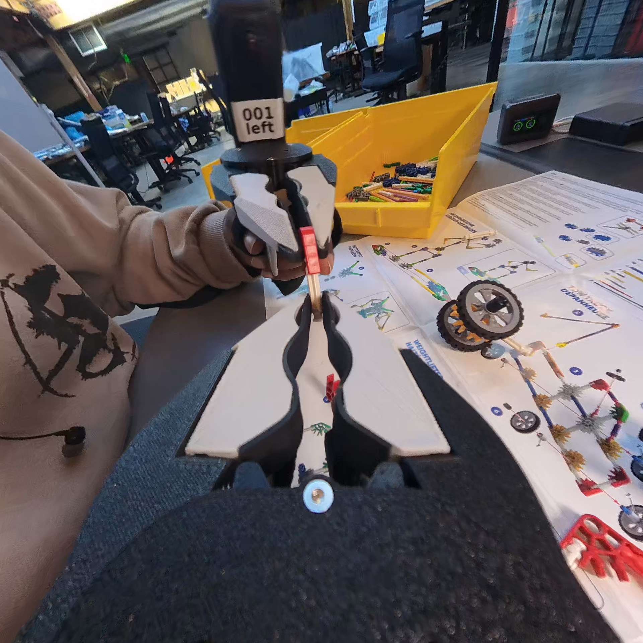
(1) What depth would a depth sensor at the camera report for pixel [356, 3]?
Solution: Roughly 481.8 cm.
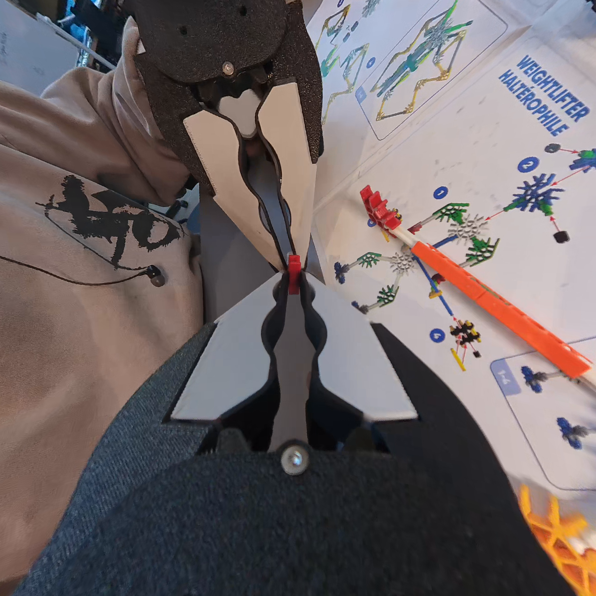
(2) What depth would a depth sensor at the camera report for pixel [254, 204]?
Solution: Roughly 15.0 cm.
